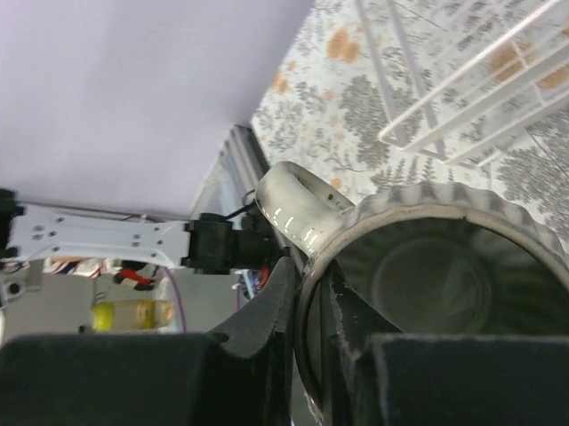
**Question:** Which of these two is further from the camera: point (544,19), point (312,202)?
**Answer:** Point (544,19).

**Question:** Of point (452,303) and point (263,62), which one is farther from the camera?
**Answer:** Point (263,62).

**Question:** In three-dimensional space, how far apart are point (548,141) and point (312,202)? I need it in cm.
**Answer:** 28.1 cm.

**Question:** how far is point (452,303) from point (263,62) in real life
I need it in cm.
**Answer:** 68.1 cm.

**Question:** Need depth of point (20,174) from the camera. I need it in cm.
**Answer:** 75.3 cm.

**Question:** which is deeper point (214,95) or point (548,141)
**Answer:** Point (214,95).

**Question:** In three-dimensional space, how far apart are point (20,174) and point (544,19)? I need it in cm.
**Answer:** 84.8 cm.

